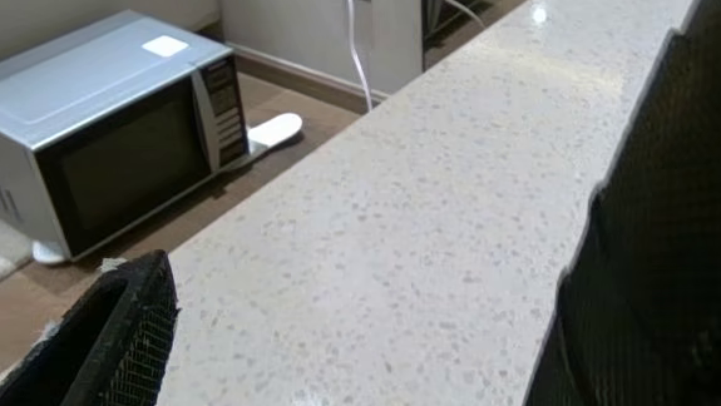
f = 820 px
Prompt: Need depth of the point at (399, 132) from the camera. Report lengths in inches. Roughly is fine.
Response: Approximately 15 inches

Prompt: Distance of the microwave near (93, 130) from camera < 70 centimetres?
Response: Nope

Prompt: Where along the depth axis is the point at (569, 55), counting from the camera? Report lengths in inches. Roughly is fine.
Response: Approximately 17 inches

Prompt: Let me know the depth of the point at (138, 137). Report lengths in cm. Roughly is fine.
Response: Approximately 155 centimetres

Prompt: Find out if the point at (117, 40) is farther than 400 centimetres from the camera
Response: Nope

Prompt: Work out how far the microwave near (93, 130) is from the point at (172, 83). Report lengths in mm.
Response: Approximately 179 millimetres

